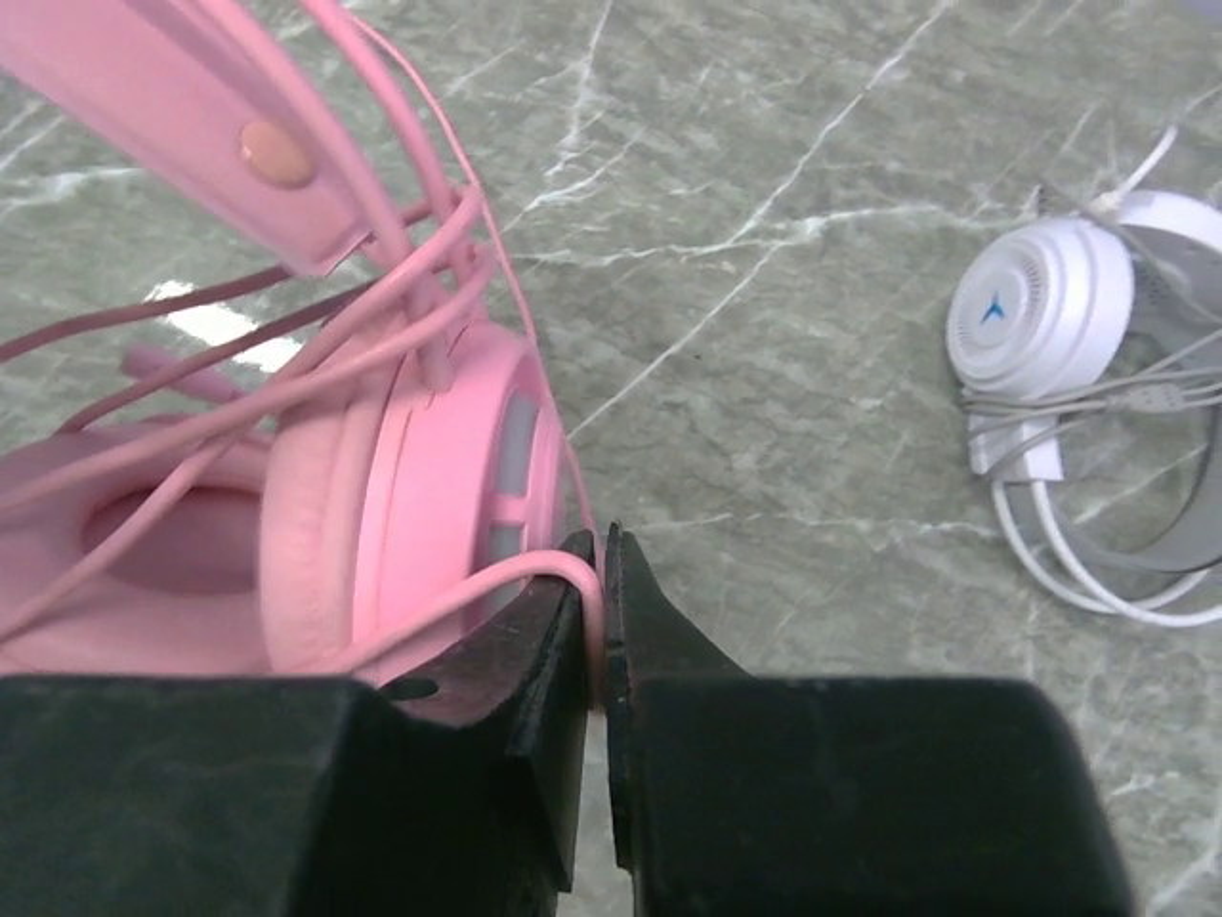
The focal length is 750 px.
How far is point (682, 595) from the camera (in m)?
0.377
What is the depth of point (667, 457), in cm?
38.7
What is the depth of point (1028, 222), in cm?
44.2
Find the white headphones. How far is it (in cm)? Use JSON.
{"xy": [1045, 306], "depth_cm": 33.5}
